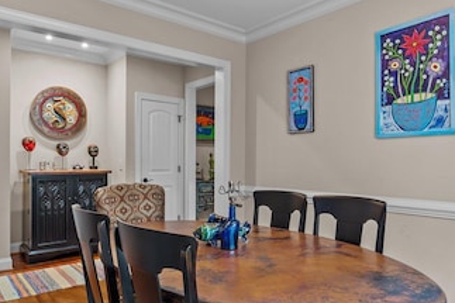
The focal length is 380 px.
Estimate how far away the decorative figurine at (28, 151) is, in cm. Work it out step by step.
Edges: (24, 137), (31, 169)
True size ~ 38.8 cm
Size in the image = sqrt((31 - 24)**2 + (169 - 137)**2) = 33 px
Distance from the camera = focal length * true size / size in the image = 380 * 38.8 / 33 = 446.8 cm
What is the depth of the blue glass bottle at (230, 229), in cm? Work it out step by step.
Edges: (232, 202), (228, 251)
True size ~ 22.7 cm
Size in the image = sqrt((232 - 228)**2 + (251 - 202)**2) = 49 px
Distance from the camera = focal length * true size / size in the image = 380 * 22.7 / 49 = 176.0 cm
